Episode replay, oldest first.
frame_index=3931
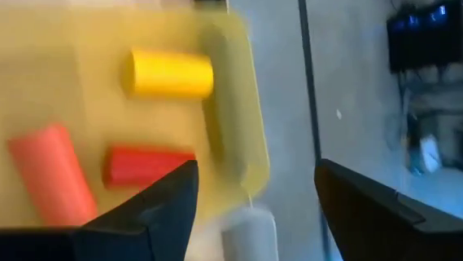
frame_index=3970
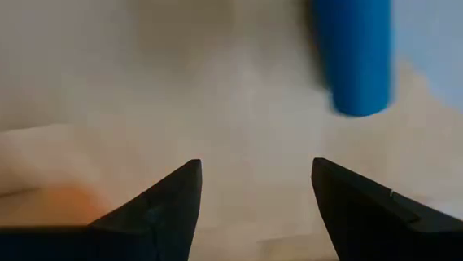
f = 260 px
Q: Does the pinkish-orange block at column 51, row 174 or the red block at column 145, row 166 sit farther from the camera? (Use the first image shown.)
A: red block
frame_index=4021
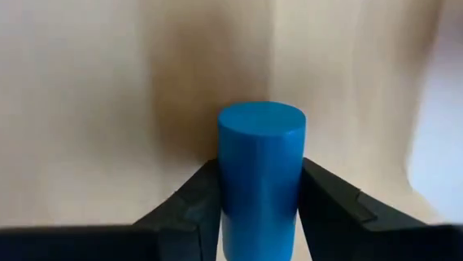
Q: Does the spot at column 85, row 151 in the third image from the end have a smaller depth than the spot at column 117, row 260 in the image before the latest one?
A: No.
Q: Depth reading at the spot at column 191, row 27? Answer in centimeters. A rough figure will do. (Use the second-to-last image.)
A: 13
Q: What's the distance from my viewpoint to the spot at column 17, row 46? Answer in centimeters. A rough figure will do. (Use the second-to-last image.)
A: 13
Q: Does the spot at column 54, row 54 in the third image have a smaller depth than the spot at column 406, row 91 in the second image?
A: Yes.
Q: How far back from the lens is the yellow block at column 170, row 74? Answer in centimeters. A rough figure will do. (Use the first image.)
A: 18
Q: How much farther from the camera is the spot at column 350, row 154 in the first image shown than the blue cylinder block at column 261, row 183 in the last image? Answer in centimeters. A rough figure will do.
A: 189
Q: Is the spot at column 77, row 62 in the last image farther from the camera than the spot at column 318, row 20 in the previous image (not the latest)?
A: No.
